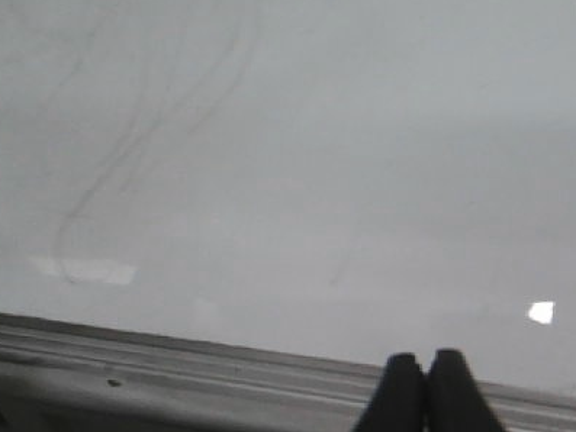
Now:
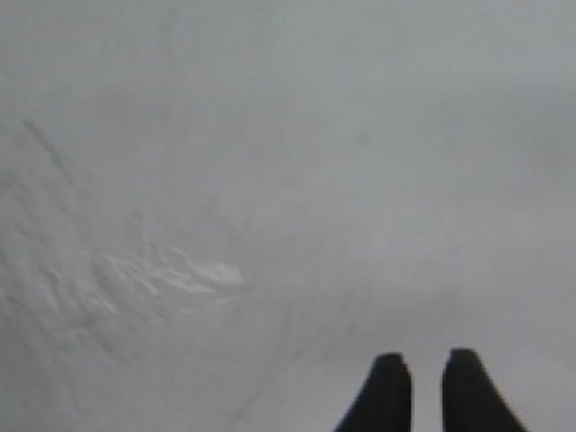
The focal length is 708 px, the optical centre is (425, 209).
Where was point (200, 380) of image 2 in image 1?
[25, 171]
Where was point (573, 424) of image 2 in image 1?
[550, 211]
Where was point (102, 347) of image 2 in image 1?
out of view
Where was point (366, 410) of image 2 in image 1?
on the gripper
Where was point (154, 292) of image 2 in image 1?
out of view
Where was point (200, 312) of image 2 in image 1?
[30, 76]
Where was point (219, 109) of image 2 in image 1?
out of view
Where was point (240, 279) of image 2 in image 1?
[86, 29]
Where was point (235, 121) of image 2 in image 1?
out of view
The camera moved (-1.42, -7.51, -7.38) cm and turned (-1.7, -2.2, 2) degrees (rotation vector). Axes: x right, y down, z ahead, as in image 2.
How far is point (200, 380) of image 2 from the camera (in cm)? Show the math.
Match in image 1: (25, 171)
Lens distortion: small
Corrected for the turn = (25, 171) rotated by (1.7, 2.2, -2) degrees = (58, 164)
Disparity in y = 164 - 380 = -216 px
Pixels from centre = 164 - 209 = -45 px
Depth = (focal length * move down - pixels from centre * move ahead) / disparity = (708 * (-7.51) - (-45) * (-7.38)) / (-216) = (-5317.08 - 332.1) / (-216) = -5649.18 / (-216) = 26.2 cm
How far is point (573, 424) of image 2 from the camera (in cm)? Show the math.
Match in image 1: (550, 211)
Lens distortion: small
Corrected for the turn = (550, 211) rotated by (1.7, 2.2, -2) degrees = (578, 185)
Disparity in y = 185 - 424 = -239 px
Pixels from centre = 185 - 209 = -24 px
Depth = (focal length * move down - pixels from centre * move ahead) / disparity = (708 * (-7.51) - (-24) * (-7.38)) / (-239) = (-5317.08 - 177.12) / (-239) = -5494.2 / (-239) = 23.0 cm
